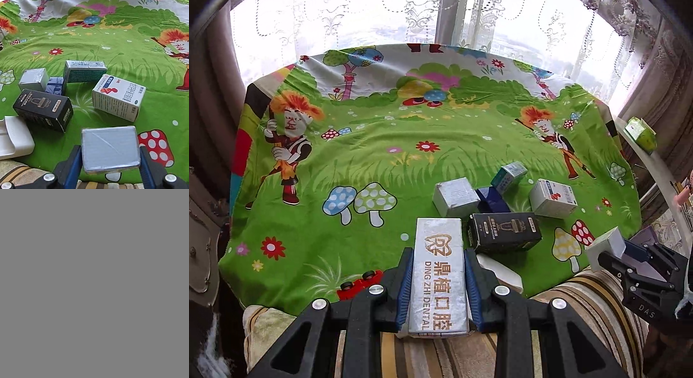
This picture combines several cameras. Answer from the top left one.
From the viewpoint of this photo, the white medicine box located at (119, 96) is 7.8 inches away.
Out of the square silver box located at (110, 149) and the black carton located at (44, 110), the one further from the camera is the black carton.
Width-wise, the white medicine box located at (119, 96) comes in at 2.7 inches.
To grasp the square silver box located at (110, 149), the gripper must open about 1.7 inches.
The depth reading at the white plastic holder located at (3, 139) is 6.9 inches.
